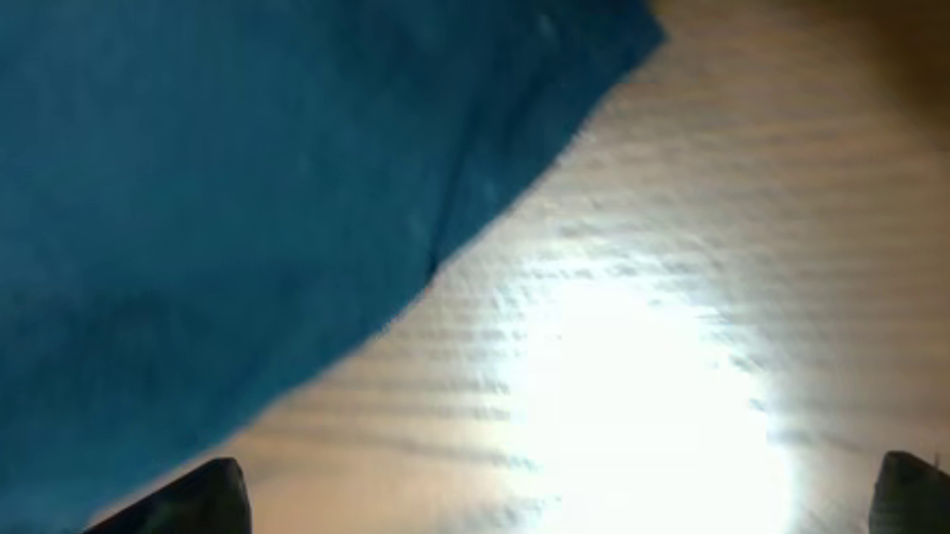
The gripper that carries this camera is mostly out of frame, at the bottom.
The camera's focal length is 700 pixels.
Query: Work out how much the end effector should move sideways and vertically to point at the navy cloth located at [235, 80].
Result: left 8.3 centimetres, up 4.0 centimetres
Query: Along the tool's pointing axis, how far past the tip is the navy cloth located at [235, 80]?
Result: 10.8 centimetres
